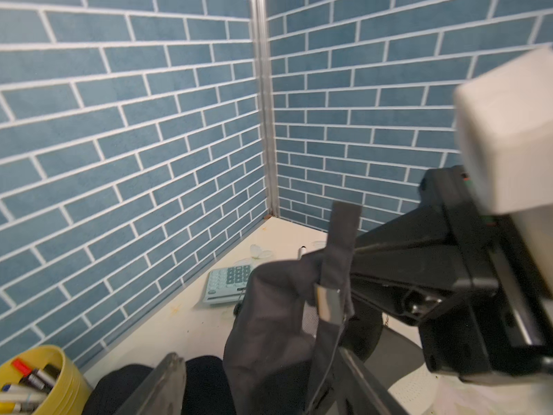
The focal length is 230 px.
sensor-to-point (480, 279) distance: 10.6 cm
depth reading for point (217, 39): 57.8 cm
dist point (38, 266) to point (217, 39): 58.2 cm
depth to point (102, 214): 42.5 cm
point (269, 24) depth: 66.1 cm
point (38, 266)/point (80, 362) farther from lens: point (80, 362)
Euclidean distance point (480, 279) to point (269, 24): 75.0 cm
